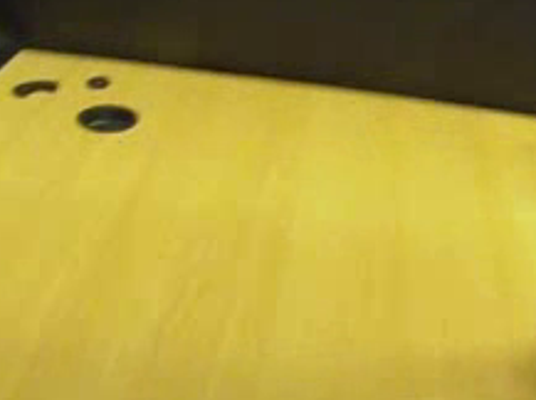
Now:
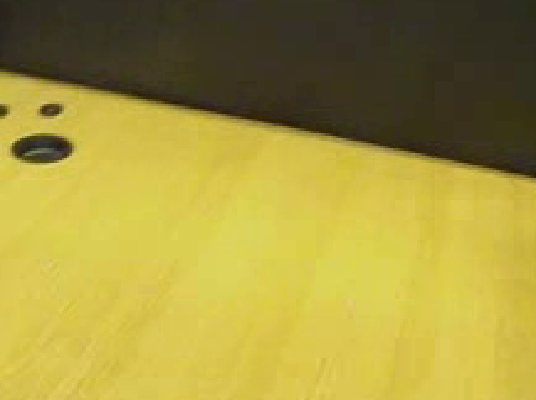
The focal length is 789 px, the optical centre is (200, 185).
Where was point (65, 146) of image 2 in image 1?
[128, 116]
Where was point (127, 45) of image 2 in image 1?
[184, 16]
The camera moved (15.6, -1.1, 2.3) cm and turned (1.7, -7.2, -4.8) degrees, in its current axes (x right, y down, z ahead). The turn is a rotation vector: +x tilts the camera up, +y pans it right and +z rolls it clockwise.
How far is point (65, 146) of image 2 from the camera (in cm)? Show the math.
In image 1: (128, 116)
Lens distortion: too large to triangulate
Depth ≈ 69.0 cm
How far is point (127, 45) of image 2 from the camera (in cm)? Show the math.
In image 1: (184, 16)
Lens distortion: too large to triangulate
Depth ≈ 69.7 cm
